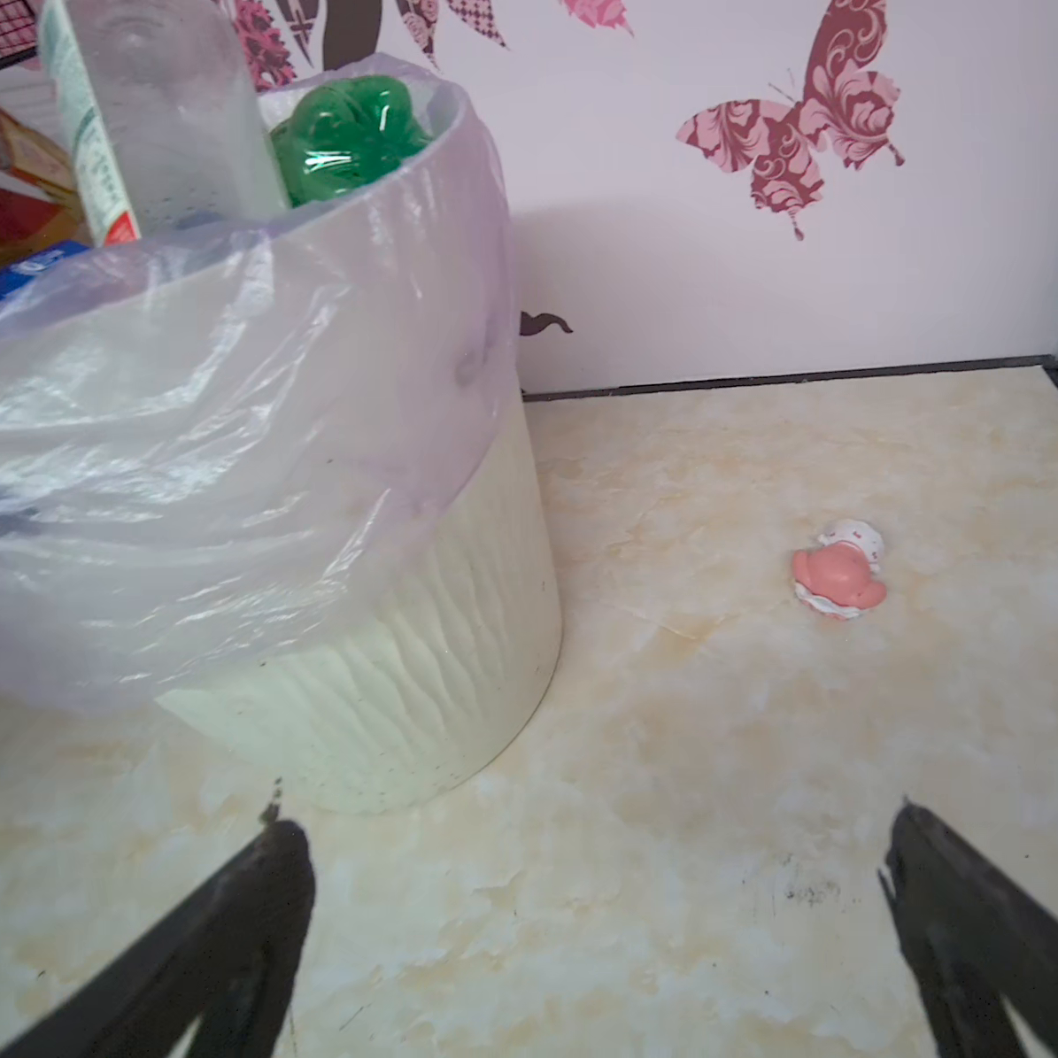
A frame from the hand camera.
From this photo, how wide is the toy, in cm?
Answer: roughly 6 centimeters
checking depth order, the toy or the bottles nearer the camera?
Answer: the bottles
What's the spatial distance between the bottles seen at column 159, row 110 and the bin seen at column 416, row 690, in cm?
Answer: roughly 24 centimeters
